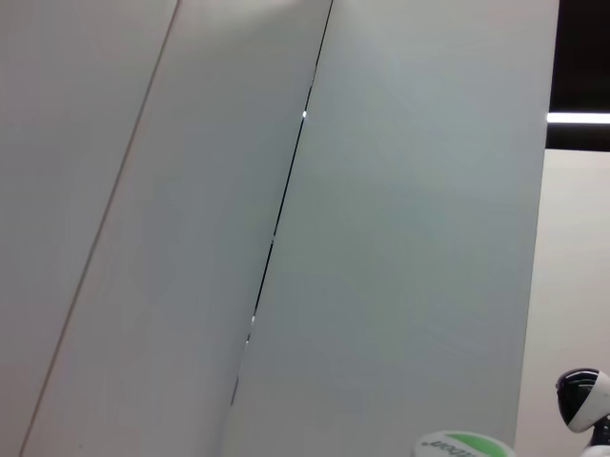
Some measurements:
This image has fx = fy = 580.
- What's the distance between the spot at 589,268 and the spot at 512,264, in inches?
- 87.9 in
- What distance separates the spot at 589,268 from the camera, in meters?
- 2.783 m
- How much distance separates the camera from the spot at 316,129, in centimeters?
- 100.4 cm
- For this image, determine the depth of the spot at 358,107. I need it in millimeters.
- 995 mm
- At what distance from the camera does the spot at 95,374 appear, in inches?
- 22.7 in
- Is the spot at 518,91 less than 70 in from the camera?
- Yes
